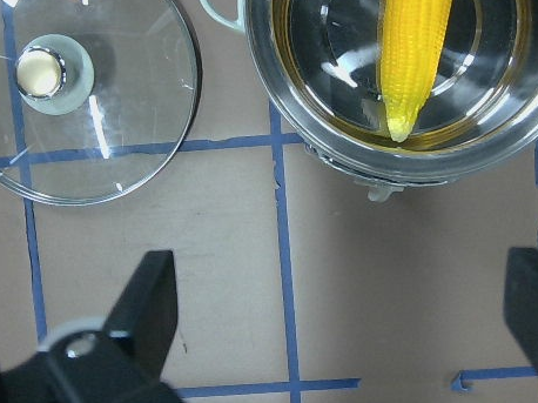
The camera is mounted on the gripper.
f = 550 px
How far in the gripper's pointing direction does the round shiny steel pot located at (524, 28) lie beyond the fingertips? roughly 11 inches
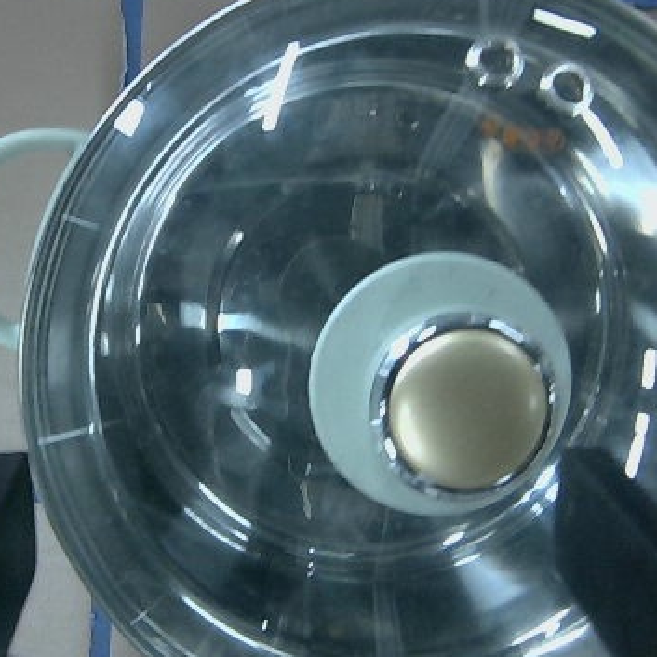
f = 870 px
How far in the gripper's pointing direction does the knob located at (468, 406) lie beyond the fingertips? roughly 2 inches
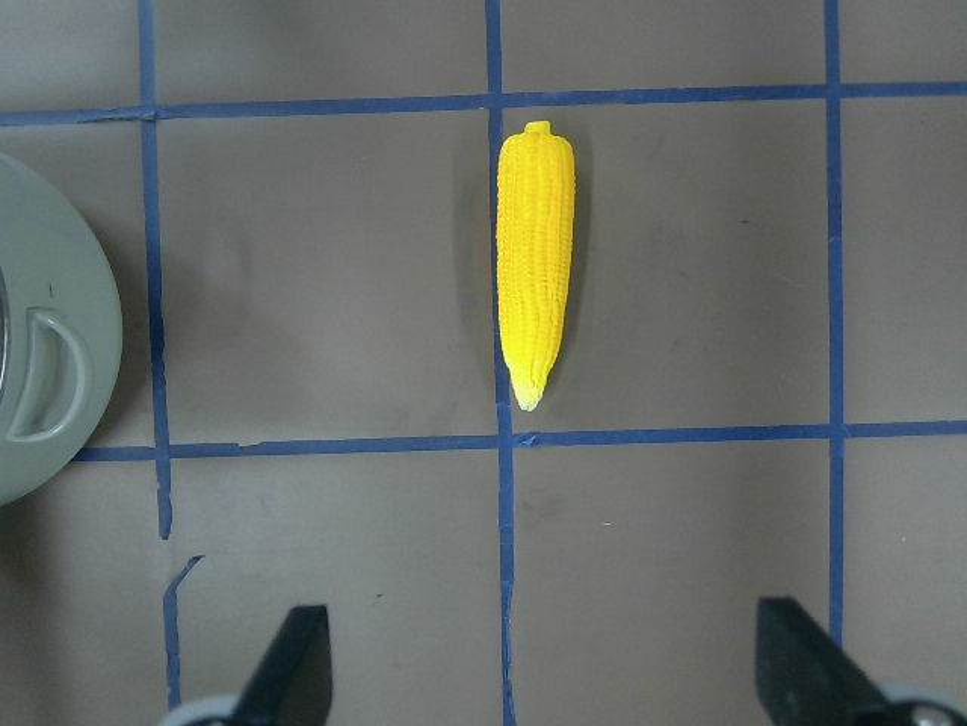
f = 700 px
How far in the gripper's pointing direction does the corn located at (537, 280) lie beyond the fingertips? roughly 12 inches
